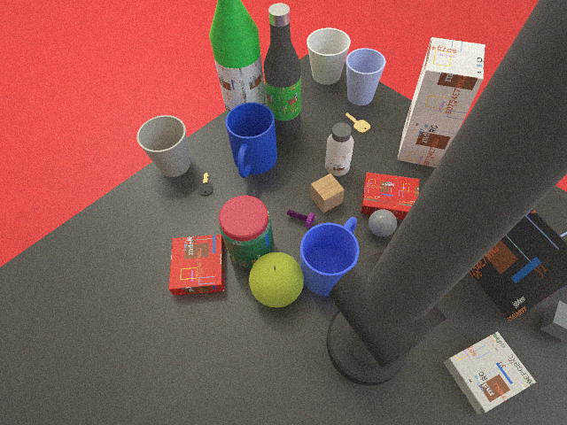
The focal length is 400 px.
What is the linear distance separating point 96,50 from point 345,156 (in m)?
1.68

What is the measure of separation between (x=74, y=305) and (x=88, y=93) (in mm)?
1394

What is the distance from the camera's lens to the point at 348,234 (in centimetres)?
56.0

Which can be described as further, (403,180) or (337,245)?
(403,180)

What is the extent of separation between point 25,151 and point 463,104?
1599 millimetres

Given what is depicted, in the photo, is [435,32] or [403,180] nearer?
[403,180]

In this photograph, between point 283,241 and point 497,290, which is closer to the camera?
point 497,290

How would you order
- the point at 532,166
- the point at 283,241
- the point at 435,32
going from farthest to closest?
1. the point at 435,32
2. the point at 283,241
3. the point at 532,166

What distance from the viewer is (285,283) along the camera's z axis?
1.757ft

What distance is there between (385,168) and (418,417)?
1.277 ft

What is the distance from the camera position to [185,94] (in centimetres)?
169.3

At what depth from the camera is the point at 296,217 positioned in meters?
0.65

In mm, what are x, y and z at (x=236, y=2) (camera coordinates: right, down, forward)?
(-67, -296, 570)

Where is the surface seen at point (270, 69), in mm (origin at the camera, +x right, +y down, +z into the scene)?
(-20, -225, 637)

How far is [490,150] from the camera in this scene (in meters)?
0.22

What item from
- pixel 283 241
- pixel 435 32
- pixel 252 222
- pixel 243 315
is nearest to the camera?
pixel 252 222

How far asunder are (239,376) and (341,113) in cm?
50.4

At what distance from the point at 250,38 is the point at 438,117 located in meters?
0.31

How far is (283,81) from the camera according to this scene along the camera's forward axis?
2.116ft

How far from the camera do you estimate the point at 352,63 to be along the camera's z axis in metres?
0.76

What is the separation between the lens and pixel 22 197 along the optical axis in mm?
1450

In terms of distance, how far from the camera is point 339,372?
530 millimetres

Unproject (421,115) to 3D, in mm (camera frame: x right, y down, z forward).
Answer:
(210, -148, 616)
